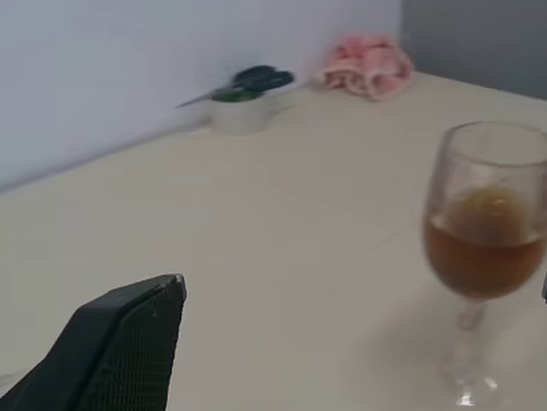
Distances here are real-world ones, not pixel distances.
Tell me how far it is between the spot at pixel (441, 198) and the spot at pixel (443, 274).
Answer:
around 4.0 centimeters
does the spot at pixel (83, 311) exceed 5 centimeters in distance from the camera
Answer:
yes
How much more remote from the camera is the spot at pixel (366, 353) than the spot at pixel (454, 234)?
Answer:
around 10.6 centimeters
the depth at the spot at pixel (443, 274)?
Answer:
around 27.7 centimeters
From the camera, how far is the spot at pixel (444, 227)?
Answer:
around 26.9 centimeters
Compute the depth of the spot at pixel (441, 198) in camera coordinates.
Answer:
around 27.4 centimeters
Using depth, how far is the spot at pixel (83, 311) from the spot at pixel (433, 253)?
Answer:
around 22.8 centimeters
what is distance between the spot at pixel (366, 353) and the spot at pixel (454, 234)
Answer:
around 14.1 centimeters
